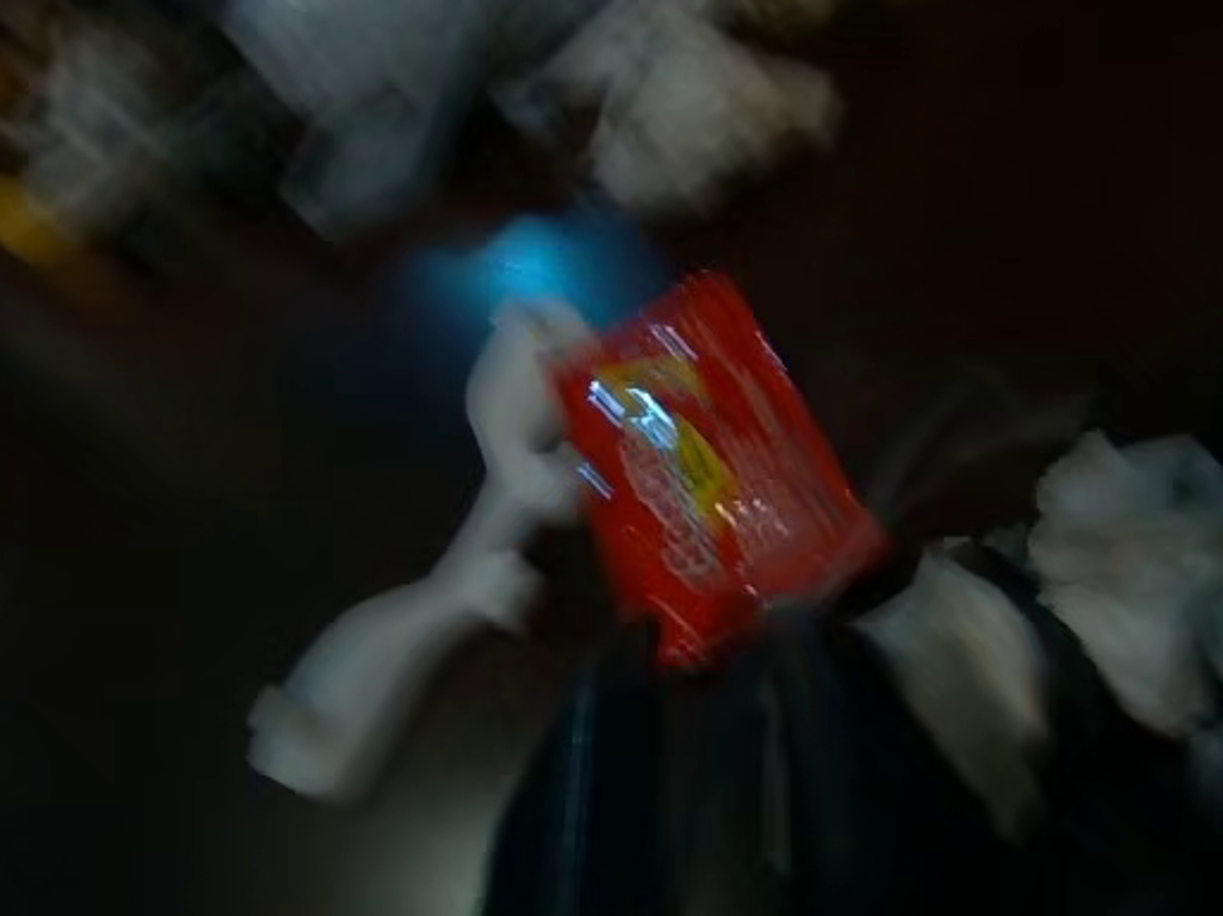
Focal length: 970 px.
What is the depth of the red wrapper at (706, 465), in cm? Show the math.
Real size ≈ 4.6 cm
Opposite edges: (594, 532), (807, 406)
Size in pixels = √((807 − 594)² + (532 − 406)²) = 247 px
Depth = focal length × real size ÷ size in pixels = 970 × 4.6 ÷ 247 = 18.1 cm
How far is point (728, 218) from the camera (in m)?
0.223
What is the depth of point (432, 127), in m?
0.282
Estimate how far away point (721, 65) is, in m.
0.229
